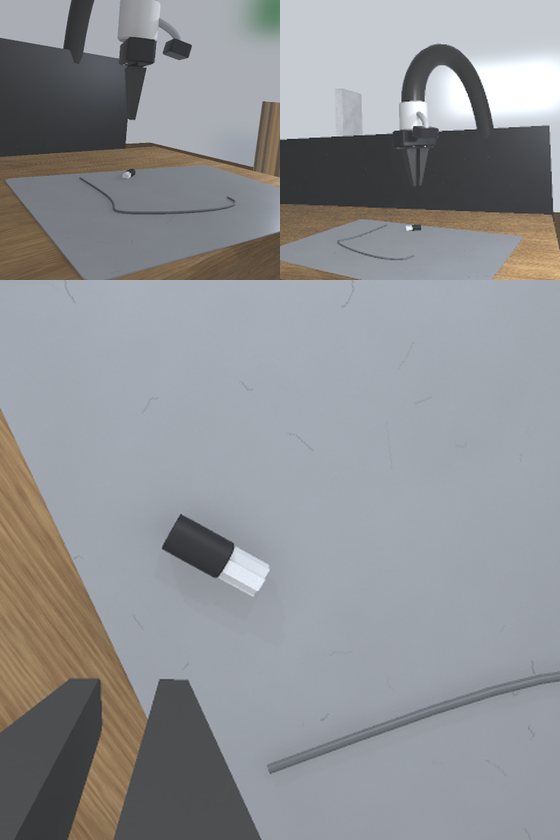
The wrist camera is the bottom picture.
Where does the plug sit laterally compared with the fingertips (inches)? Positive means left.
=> -0.6
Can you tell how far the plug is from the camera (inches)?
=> 8.7
